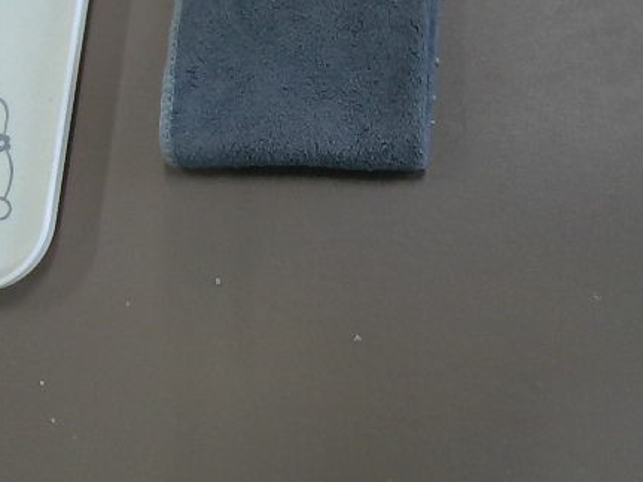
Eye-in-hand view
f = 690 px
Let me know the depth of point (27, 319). It's about 33.5 centimetres away.
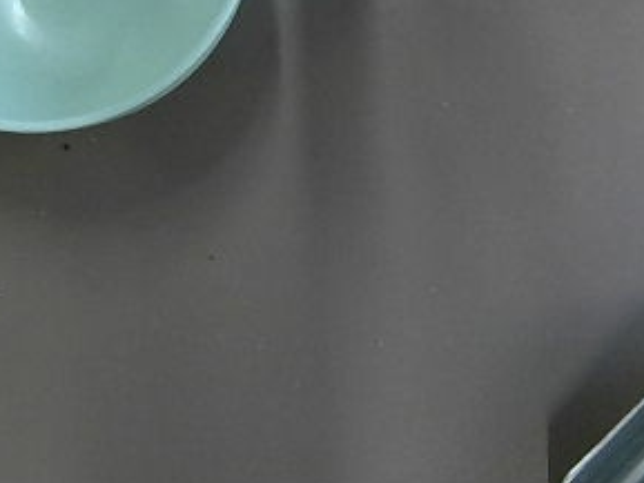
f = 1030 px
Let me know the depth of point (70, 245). It's about 36.5 centimetres away.
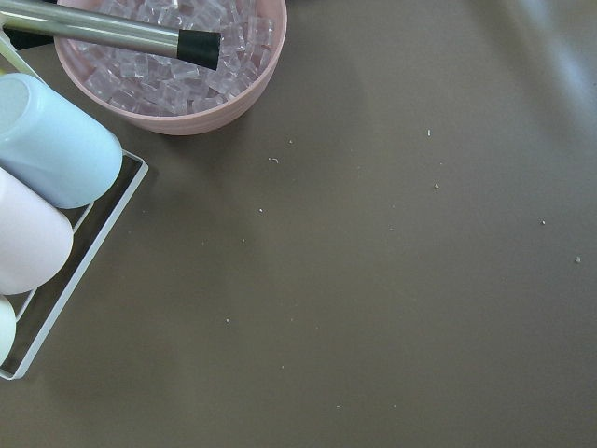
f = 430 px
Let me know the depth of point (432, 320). It's about 40.9 centimetres away.
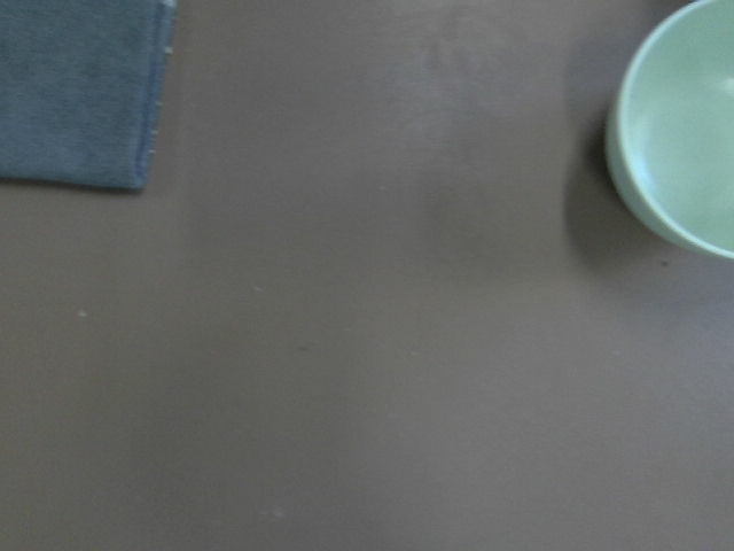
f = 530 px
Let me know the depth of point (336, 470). It's about 30.0 centimetres away.
